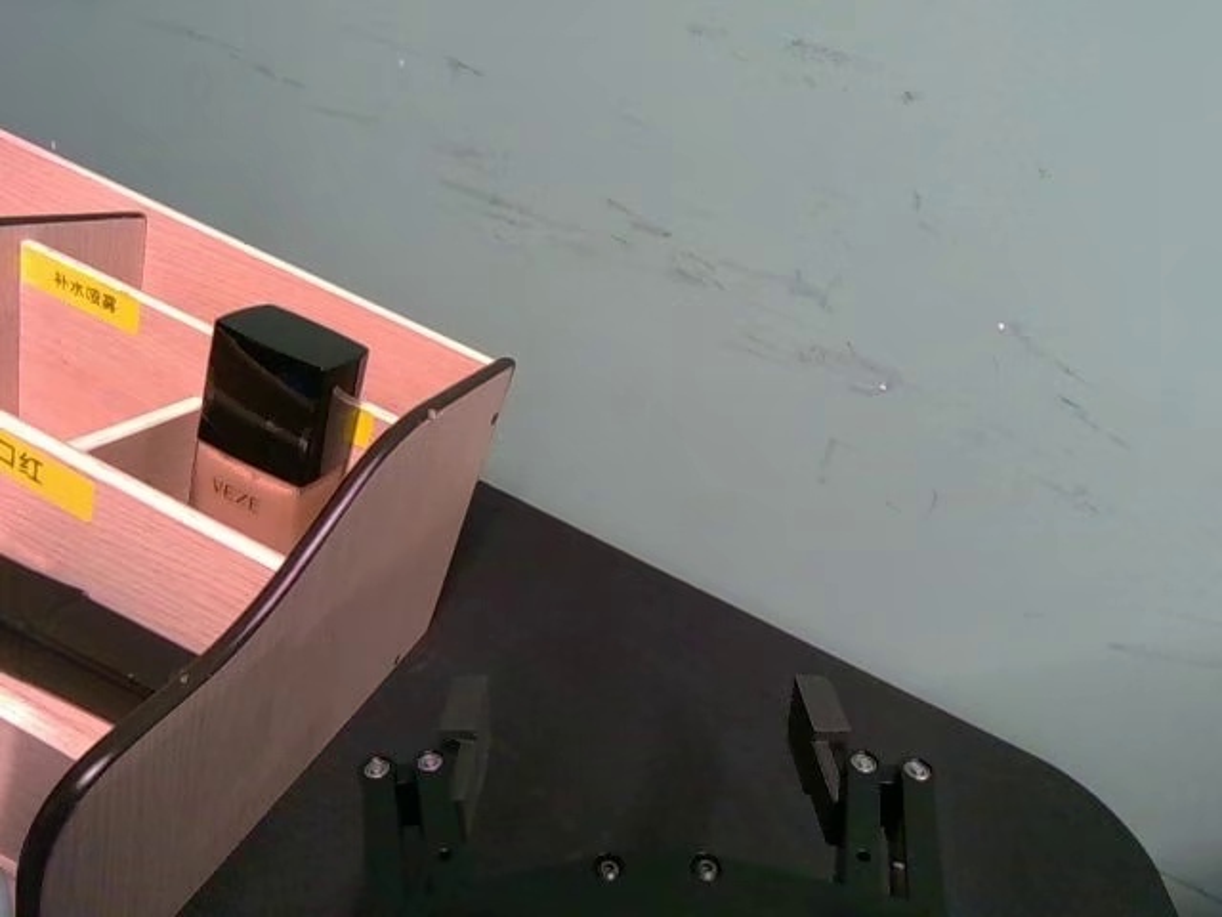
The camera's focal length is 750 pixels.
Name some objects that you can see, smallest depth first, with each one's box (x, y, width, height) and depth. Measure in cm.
cosmetic bottle with black cap: [189, 304, 180, 248]; 21.6 cm
pink wooden organizer: [0, 132, 512, 785]; 25.2 cm

